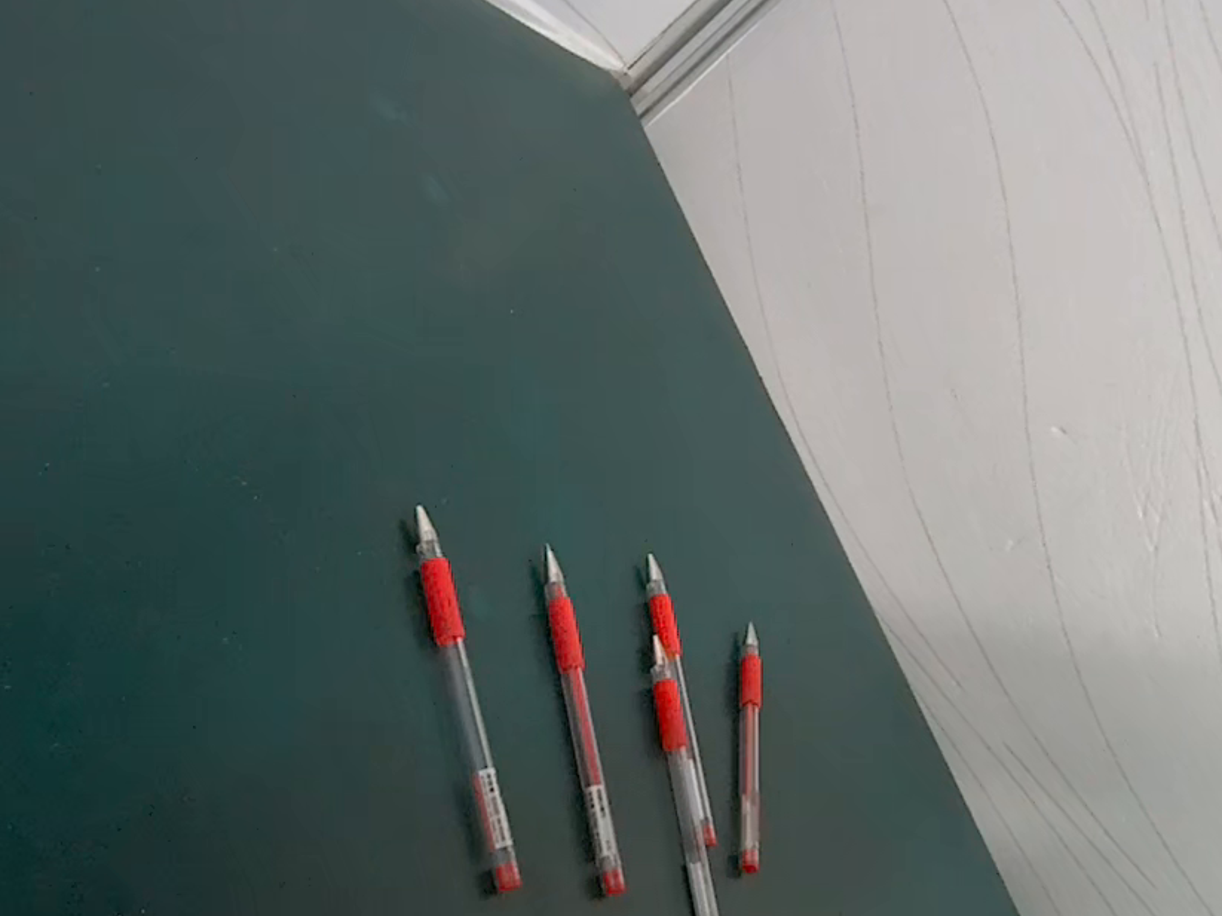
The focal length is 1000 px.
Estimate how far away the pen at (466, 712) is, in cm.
33.9
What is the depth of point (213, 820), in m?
0.266
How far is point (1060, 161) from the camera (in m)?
0.665
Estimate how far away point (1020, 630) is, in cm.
69.6
